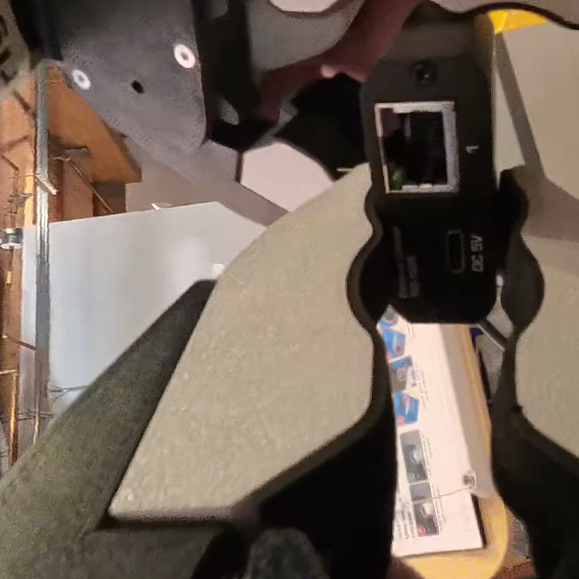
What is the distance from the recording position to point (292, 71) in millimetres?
173

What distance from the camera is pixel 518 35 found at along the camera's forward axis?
0.615m

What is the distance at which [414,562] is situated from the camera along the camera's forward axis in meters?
0.516

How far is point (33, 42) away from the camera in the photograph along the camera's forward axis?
177 mm

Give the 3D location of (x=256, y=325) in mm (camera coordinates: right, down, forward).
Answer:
(-3, 5, 90)

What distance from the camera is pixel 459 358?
485mm

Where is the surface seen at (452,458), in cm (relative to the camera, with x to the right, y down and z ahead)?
(13.6, 13.5, 48.5)

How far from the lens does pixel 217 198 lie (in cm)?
19.0

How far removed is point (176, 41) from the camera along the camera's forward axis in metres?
0.150

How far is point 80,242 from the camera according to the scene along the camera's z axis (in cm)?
539.9

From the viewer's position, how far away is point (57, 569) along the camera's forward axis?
6.9 cm

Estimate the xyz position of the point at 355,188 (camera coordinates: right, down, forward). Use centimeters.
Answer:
(1.4, -2.0, 11.5)
